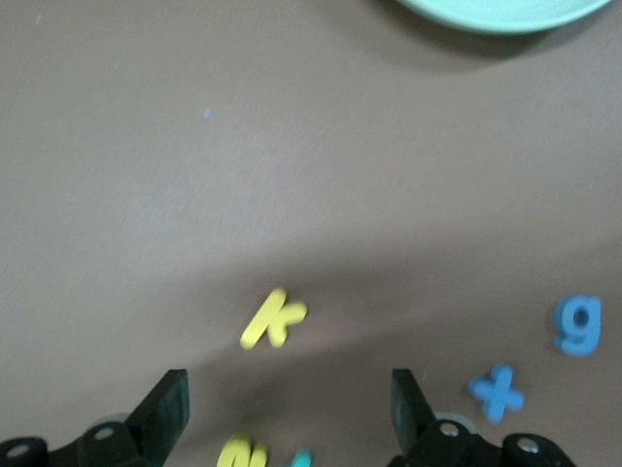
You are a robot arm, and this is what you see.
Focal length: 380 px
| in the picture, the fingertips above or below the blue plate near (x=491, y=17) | Below |
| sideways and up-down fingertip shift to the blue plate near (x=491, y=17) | Right by 106 millimeters / up by 178 millimeters |
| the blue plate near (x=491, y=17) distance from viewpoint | 202 millimeters |
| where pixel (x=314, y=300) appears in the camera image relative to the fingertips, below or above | Above |
